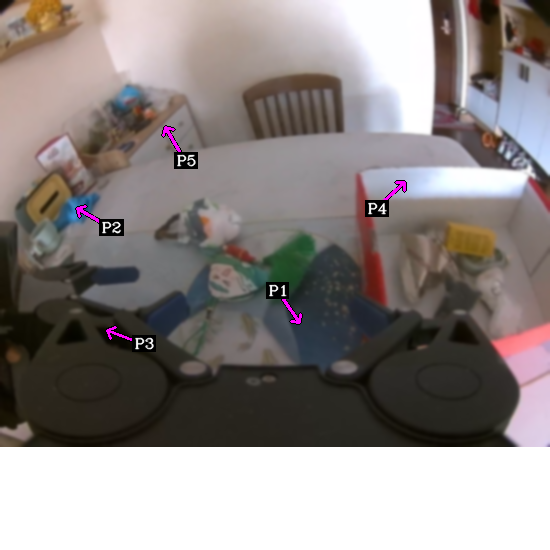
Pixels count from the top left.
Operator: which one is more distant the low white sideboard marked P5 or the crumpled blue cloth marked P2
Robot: The low white sideboard is farther.
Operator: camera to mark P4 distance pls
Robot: The camera is 27.7 centimetres from mark P4.
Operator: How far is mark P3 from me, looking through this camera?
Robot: It's 7.0 centimetres away.
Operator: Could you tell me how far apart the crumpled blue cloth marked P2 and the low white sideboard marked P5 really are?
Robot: approx 56.8 centimetres
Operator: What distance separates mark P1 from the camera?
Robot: About 28.5 centimetres.
